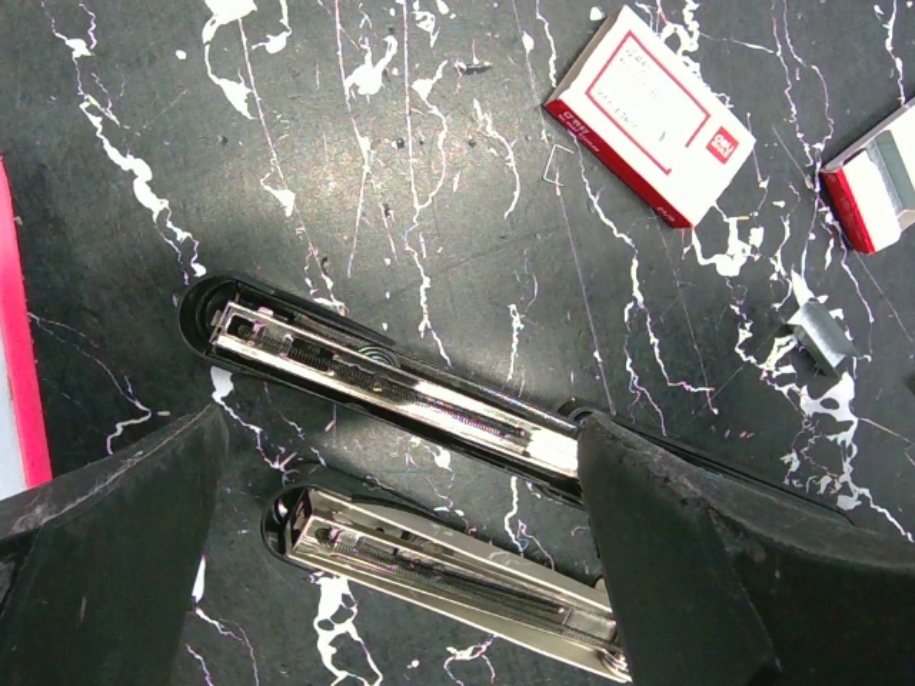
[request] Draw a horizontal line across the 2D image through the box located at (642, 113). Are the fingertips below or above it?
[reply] Below.
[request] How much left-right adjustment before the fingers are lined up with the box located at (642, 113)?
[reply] Right: 8.2 cm.
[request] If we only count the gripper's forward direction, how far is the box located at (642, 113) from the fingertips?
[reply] 11.2 cm.
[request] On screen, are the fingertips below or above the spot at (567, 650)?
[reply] Above.
